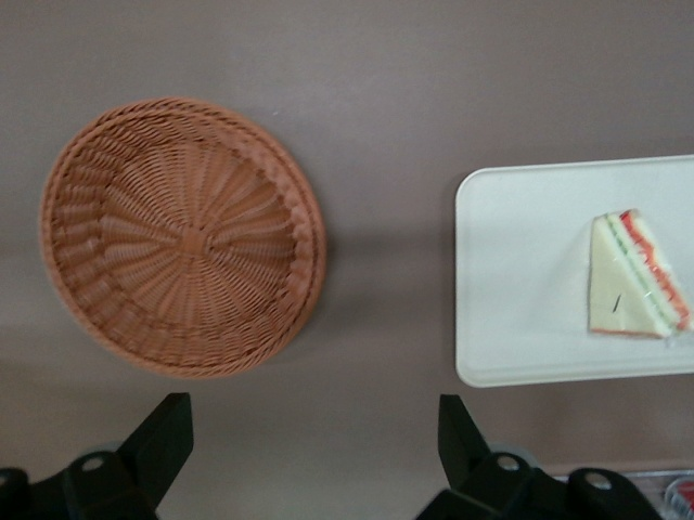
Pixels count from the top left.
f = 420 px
The camera's distance to the sandwich comes out to 43.5 centimetres.
Judging by the wrist camera, the tool tip reaches alignment with the reddish-brown wicker basket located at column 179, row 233 by moving up.
Relative to the gripper, the cream tray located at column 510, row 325 is on the right.
